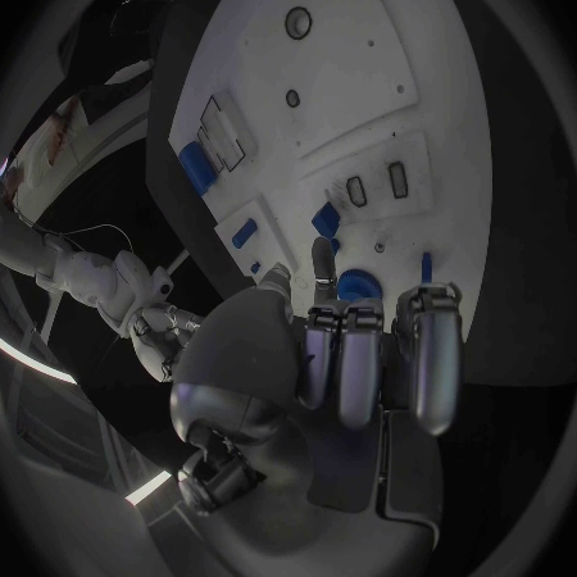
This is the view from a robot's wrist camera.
Input: How far back from the lens is the point at column 414, row 225? Tell me briefly.
Output: About 12.5 cm.
Input: Which is nearest the camera out of the thin blue peg @ column 427, row 267 and the point at column 426, row 160? Answer in a sentence.
Output: It looks like the point at column 426, row 160 is nearer.
Input: Do you think the point at column 384, row 109 or the point at column 263, row 209 is closer to the camera? Answer in a sentence.
Output: It's the point at column 384, row 109.
